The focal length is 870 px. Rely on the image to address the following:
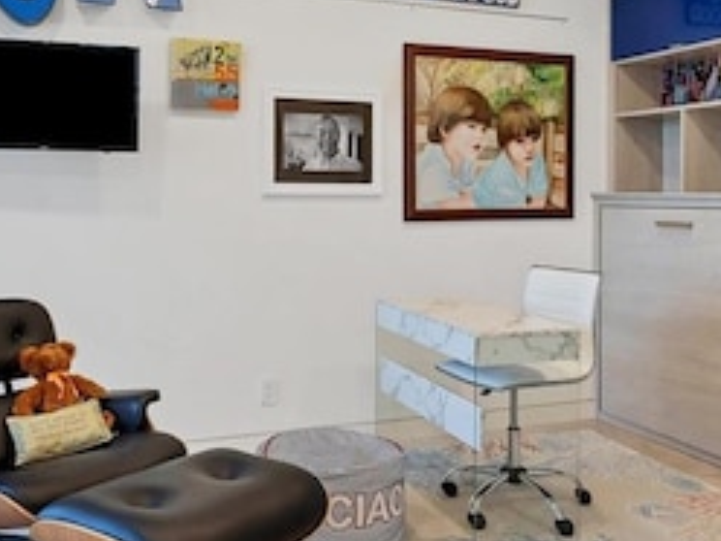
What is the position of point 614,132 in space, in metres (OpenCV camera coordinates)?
(1.44, -0.79, 4.85)

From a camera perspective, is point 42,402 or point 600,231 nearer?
point 42,402

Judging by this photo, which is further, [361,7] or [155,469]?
[361,7]

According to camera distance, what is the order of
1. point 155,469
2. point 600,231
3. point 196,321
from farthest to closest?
point 600,231 > point 196,321 > point 155,469

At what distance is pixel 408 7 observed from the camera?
4.35 metres

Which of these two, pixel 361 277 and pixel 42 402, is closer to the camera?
pixel 42 402

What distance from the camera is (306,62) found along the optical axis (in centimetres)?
416

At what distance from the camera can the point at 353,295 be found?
14.3 ft

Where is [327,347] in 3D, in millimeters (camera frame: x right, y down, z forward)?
(-166, 365, 4332)

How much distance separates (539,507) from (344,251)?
59.3 inches

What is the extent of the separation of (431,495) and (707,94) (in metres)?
2.51

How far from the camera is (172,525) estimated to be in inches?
88.6

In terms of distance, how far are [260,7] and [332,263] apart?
129 centimetres

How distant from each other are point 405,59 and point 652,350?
1.93m

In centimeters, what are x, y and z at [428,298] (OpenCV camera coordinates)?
(35, 13, 443)

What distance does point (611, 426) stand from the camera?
4755 millimetres

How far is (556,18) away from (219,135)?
2.03 meters

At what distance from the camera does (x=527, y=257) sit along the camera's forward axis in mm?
4735

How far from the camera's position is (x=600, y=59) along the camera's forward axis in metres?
4.84

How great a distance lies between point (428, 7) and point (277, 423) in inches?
87.7

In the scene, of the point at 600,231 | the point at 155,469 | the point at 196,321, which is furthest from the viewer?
the point at 600,231

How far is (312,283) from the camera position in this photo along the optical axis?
4.28 m

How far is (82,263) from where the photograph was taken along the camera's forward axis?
385cm
